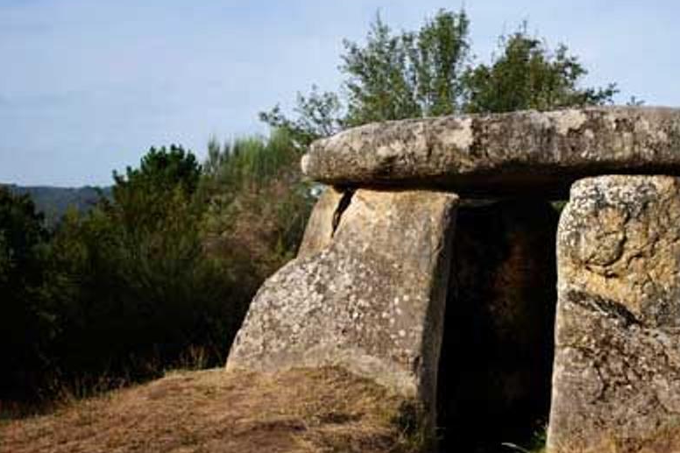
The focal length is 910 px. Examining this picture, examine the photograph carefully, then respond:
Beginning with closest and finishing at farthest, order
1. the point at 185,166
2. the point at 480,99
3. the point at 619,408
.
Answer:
the point at 619,408 < the point at 480,99 < the point at 185,166

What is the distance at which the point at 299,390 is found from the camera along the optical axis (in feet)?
21.3

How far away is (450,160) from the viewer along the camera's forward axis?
6.74 metres

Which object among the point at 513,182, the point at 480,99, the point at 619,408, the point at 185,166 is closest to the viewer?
the point at 619,408

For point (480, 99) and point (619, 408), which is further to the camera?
point (480, 99)

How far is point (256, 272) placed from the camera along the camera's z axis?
451 inches

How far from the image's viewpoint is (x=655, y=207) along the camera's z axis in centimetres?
651

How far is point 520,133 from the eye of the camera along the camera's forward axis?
21.5ft

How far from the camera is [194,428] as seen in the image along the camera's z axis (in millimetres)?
5816

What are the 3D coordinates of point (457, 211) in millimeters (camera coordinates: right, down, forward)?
(1021, -130, 7876)

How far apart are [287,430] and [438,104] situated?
10192 millimetres

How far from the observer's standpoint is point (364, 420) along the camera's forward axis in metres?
6.20

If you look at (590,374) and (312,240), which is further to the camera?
(312,240)

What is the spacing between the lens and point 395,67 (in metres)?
15.8

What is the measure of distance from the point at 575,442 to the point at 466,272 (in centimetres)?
268

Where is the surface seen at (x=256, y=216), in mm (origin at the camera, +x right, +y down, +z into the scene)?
(-1286, -145, 14286)

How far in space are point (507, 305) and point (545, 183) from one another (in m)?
1.35

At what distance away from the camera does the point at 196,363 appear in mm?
8394

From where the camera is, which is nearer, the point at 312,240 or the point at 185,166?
the point at 312,240

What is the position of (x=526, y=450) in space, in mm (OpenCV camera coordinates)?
(1335, 1611, 6416)

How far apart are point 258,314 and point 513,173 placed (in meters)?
2.31

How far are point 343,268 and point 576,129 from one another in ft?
6.93

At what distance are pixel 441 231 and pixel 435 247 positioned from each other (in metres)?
0.14
